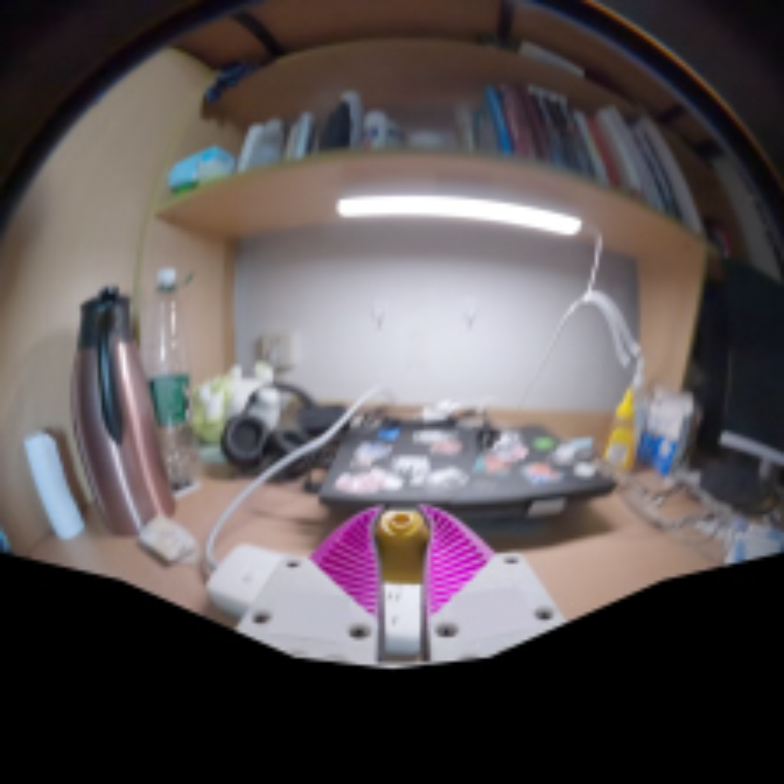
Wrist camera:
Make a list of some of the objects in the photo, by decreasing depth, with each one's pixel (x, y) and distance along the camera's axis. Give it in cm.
- black headphones: [246, 442], 44.5 cm
- yellow bottle: [621, 449], 41.3 cm
- clear plastic bottle: [162, 337], 33.7 cm

